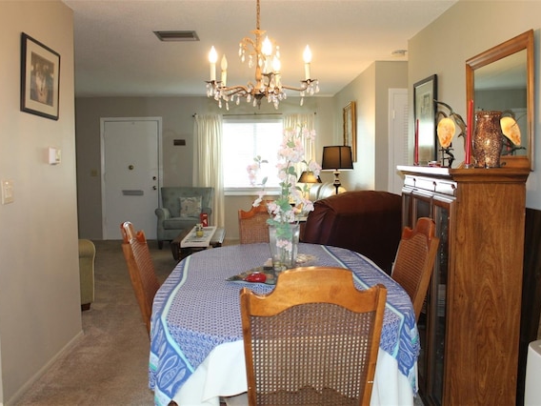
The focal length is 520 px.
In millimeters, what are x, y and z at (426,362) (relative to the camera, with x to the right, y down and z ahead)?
(786, 805, 2617)

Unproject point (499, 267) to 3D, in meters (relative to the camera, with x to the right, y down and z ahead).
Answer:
(0.99, 0.28, 2.24)

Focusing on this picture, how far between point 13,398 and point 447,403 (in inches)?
83.9

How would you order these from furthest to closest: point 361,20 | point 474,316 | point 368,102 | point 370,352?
point 368,102 > point 361,20 > point 474,316 > point 370,352

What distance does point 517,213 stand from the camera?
7.25ft

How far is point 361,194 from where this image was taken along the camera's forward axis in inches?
157

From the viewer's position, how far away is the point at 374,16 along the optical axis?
12.5ft

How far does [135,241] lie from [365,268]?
1041mm

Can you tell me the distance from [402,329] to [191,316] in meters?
0.69

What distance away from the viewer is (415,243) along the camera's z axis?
225 centimetres

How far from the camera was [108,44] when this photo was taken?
15.2 ft

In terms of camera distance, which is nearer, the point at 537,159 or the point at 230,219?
the point at 537,159

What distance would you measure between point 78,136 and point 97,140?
316 millimetres

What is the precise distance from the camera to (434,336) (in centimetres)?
249

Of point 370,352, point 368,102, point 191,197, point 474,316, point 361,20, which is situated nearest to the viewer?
point 370,352

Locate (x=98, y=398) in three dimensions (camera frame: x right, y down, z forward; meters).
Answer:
(-0.90, 1.03, 2.74)

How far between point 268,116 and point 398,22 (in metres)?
4.57

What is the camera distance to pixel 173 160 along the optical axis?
27.8 ft

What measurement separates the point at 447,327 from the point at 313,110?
21.2ft

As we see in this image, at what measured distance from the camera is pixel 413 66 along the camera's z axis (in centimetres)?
444

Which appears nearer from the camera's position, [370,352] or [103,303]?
[370,352]

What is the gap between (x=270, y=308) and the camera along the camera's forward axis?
1386mm

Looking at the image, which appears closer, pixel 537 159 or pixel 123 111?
pixel 537 159
